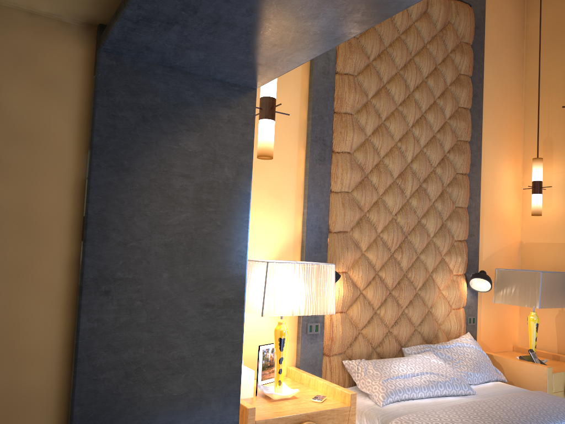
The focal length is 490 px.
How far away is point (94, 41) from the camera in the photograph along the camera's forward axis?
1.61m

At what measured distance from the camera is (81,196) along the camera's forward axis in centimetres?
158

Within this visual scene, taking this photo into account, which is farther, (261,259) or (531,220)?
(531,220)

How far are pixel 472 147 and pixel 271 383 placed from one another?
2762 millimetres

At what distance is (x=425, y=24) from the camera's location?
13.3 ft

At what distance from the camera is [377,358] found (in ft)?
12.1

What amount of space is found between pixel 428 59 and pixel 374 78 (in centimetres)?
64

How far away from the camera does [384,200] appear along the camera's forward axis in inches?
150

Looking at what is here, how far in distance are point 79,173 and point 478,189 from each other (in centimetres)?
374

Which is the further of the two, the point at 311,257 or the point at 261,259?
the point at 311,257

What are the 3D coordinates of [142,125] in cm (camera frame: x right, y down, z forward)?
(-47, -33, 165)

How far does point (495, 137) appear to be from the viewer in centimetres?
466

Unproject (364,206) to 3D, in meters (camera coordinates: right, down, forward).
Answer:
(0.62, -0.12, 3.68)

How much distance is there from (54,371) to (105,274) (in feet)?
1.09

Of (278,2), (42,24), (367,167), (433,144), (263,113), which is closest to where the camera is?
(278,2)

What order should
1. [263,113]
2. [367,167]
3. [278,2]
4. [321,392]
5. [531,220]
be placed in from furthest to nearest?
1. [531,220]
2. [367,167]
3. [321,392]
4. [263,113]
5. [278,2]

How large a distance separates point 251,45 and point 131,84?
444mm

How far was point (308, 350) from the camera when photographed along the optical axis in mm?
3415

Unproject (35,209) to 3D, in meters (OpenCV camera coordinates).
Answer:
(-0.76, -0.04, 1.51)

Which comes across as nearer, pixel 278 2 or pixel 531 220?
pixel 278 2

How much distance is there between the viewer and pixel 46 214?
5.01 feet

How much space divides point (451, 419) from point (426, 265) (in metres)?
1.47

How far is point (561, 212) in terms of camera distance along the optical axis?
4.51 metres
